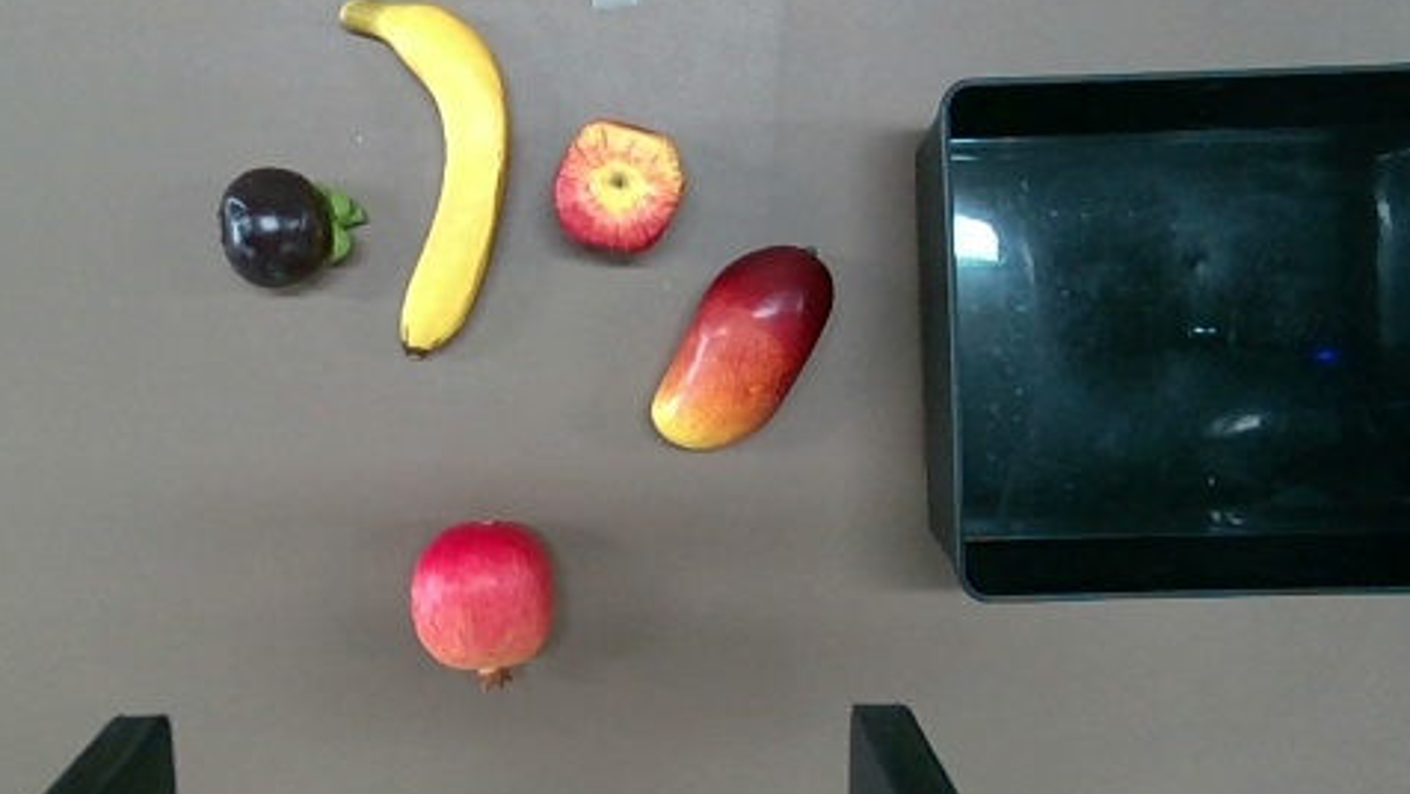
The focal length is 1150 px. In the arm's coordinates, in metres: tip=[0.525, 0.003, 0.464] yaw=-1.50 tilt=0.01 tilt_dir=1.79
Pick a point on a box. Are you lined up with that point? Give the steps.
Box: at (943, 351)
Where the gripper would land: (583, 339)
Error right in the image ≈ 0.178 m
Error up in the image ≈ -0.001 m
Image right, in the arm's axes = (cos(yaw), sin(yaw)) = (cos(-1.50), sin(-1.50)) = (0.071, -0.997)
Image up, in the arm's axes = (-sin(yaw), cos(yaw)) = (0.997, 0.071)
Move = error right × image right + error up × image up = 0.178 × (0.071, -0.997) + (-0.001) × (0.997, 0.071) = (0.012, -0.178) m
New position = tip + move = (0.525, 0.003) + (0.012, -0.178) = (0.537, -0.175) m
Distance to move = √(0.012² + (-0.178)²) = 0.178 m
Lined up (within 0.02 m)? 0.178 ≥ 0.02, so no
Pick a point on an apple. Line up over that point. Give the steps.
Apple: at (617, 185)
Where the gripper would land: (583, 339)
Error right in the image ≈ 0.020 m
Error up in the image ≈ 0.083 m
Image right, in the arm's axes = (cos(yaw), sin(yaw)) = (cos(-1.50), sin(-1.50)) = (0.071, -0.997)
Image up, in the arm's axes = (-sin(yaw), cos(yaw)) = (0.997, 0.071)
Move = error right × image right + error up × image up = 0.020 × (0.071, -0.997) + 0.083 × (0.997, 0.071) = (0.084, -0.014) m
New position = tip + move = (0.525, 0.003) + (0.084, -0.014) = (0.609, -0.011) m
Distance to move = √(0.084² + (-0.014)²) = 0.085 m
Lined up to begin with (within 0.02 m)? 0.085 ≥ 0.02, so no
